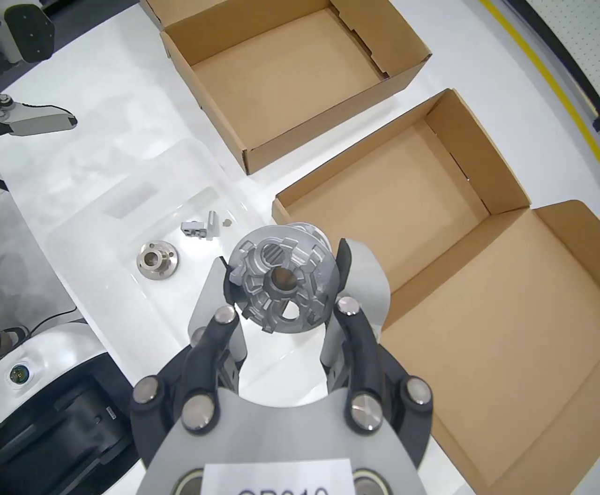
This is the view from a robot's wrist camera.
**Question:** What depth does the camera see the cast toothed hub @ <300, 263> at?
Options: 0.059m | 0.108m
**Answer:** 0.108m

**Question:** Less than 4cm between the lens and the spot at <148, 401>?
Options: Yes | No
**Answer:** No

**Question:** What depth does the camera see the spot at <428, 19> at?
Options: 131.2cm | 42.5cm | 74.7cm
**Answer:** 42.5cm

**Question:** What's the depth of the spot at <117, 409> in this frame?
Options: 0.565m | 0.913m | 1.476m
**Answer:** 0.565m

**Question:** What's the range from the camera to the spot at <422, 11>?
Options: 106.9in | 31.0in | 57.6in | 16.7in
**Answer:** 16.7in

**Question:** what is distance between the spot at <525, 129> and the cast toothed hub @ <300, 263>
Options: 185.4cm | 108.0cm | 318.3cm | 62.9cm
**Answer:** 62.9cm

